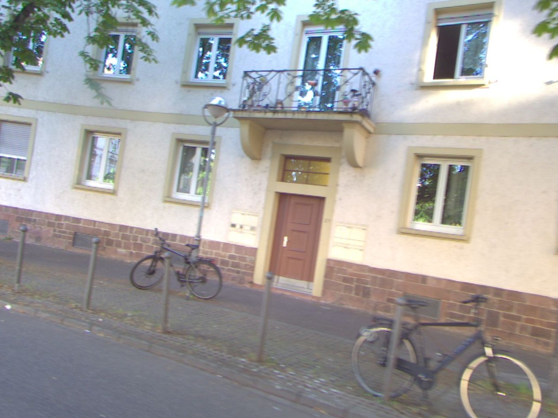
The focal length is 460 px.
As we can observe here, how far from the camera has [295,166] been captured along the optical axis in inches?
474

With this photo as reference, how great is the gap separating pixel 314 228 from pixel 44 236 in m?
8.00

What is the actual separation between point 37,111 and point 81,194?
9.29ft

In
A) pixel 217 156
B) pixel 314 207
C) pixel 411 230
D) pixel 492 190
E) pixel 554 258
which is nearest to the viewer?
pixel 554 258

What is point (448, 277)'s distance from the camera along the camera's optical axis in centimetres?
897

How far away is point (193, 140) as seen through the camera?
1232cm

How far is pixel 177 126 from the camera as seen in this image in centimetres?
1256

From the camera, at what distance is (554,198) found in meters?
8.10

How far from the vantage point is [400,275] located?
942 centimetres

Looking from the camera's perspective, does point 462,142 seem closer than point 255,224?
Yes

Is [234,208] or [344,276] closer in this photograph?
[344,276]

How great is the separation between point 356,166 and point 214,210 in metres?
3.86

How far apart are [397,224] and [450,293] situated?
176 centimetres

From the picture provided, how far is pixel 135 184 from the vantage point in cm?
1289

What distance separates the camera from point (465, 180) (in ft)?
31.5

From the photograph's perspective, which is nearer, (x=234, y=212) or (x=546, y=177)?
(x=546, y=177)

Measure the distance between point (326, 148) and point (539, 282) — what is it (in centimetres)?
518

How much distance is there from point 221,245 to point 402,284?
15.2ft

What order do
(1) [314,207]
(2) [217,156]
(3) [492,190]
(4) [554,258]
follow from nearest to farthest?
1. (4) [554,258]
2. (3) [492,190]
3. (1) [314,207]
4. (2) [217,156]

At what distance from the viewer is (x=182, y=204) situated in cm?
1224

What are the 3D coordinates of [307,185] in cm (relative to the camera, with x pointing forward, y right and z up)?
(1292, 82, 63)

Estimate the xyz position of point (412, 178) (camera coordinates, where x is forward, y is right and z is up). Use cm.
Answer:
(962, 282, 61)

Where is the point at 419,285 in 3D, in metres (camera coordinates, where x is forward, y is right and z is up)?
(9.19, 2.87, -1.51)
